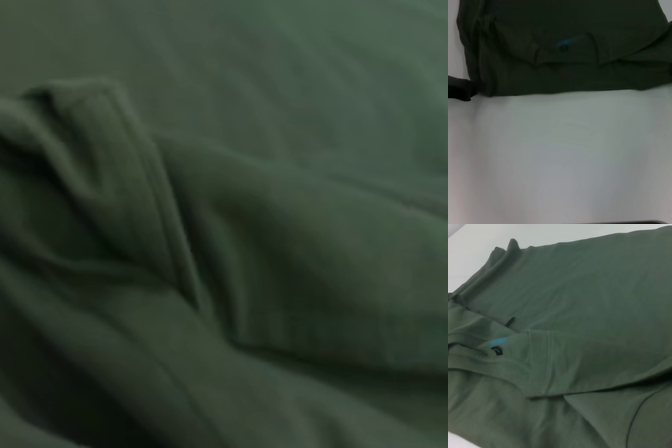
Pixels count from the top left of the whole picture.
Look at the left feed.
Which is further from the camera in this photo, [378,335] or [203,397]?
[378,335]

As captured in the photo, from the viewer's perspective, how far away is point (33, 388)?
25.3cm

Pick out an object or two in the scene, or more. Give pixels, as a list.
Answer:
- shirt (266, 154)

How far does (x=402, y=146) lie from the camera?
38.4 cm

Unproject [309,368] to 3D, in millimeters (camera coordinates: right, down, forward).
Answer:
(24, 40, 286)

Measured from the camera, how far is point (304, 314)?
0.28 m

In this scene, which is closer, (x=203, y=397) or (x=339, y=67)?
(x=203, y=397)

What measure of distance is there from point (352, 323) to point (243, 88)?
0.12 m

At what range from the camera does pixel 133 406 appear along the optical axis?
0.25 metres

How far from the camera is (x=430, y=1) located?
49.2 centimetres

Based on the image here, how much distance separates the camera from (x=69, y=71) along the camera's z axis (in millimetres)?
354

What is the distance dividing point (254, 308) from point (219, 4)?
17.9 cm

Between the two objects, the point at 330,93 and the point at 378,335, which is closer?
the point at 378,335

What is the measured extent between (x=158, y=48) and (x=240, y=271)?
0.421ft

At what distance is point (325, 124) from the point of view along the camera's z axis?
1.245 feet

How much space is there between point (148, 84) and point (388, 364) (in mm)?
136

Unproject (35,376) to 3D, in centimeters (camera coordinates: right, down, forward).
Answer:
(-4.5, 3.7, 25.6)

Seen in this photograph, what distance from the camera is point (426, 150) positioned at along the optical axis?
15.25 inches
